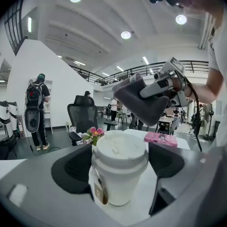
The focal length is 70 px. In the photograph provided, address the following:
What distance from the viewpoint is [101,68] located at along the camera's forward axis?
640.2cm

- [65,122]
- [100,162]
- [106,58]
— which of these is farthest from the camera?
[106,58]

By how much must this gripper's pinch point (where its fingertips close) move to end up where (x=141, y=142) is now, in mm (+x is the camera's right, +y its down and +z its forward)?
(23, -4, -12)

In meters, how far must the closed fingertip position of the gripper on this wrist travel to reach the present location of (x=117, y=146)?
0.027

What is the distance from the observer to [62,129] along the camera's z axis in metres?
2.454

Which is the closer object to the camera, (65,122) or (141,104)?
(141,104)

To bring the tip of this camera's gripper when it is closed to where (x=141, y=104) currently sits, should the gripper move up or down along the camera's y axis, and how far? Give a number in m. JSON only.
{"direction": "up", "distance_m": 0.071}

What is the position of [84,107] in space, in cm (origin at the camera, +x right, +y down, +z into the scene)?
(-47.4, -9.7, 107.7)

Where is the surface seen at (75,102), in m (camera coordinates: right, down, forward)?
(-0.564, -0.166, 0.946)

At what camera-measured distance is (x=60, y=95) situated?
7.573 ft

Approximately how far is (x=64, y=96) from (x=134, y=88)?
3.192 m

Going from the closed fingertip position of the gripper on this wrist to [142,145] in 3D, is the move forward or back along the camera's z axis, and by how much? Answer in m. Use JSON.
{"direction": "back", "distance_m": 0.022}

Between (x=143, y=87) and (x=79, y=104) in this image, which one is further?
(x=79, y=104)

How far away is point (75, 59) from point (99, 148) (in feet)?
27.517

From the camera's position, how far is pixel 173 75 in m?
0.127

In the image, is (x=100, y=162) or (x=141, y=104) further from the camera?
(x=141, y=104)

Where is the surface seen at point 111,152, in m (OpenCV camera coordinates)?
(-0.003, 0.049, 0.078)

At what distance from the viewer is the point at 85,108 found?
1086 mm

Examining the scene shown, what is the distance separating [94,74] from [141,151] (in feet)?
19.689

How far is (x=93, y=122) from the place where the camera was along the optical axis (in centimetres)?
115.5

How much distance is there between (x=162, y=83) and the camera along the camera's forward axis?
130 mm

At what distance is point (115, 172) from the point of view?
0.072 m

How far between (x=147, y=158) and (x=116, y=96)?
0.446ft

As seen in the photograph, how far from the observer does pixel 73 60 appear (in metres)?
5.194

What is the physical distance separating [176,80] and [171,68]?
0.134 ft

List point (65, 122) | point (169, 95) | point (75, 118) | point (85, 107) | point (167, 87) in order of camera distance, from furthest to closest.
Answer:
1. point (65, 122)
2. point (85, 107)
3. point (75, 118)
4. point (169, 95)
5. point (167, 87)

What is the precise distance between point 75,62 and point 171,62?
8.408 metres
